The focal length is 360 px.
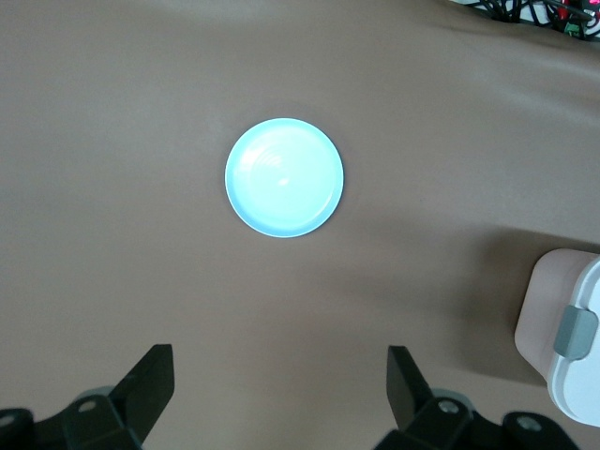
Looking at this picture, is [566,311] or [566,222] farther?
[566,222]

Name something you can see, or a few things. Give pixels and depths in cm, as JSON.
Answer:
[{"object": "white lidded box", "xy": [567, 328], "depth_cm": 45.6}, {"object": "light blue plate", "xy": [283, 177], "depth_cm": 58.4}]

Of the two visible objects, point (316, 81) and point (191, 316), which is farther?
point (191, 316)

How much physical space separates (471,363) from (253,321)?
0.38 meters

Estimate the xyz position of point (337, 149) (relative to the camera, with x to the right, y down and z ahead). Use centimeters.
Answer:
(5.4, -12.7, 58.2)

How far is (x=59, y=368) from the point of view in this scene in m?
0.64

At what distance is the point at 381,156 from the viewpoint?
0.58 metres

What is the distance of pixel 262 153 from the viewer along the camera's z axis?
579 millimetres

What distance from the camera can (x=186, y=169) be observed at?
23.24 inches

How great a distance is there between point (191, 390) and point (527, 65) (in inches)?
30.39

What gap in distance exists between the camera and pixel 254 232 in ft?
1.97

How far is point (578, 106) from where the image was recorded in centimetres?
56.5

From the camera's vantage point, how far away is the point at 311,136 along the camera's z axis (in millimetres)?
569

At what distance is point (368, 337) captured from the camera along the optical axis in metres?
0.62

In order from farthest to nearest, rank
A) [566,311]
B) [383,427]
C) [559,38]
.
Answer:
[383,427]
[559,38]
[566,311]

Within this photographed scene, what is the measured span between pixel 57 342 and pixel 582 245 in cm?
91.0

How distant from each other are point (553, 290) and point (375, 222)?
273 millimetres

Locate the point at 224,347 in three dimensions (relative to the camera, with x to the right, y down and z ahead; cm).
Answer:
(-13.6, 20.5, 62.8)
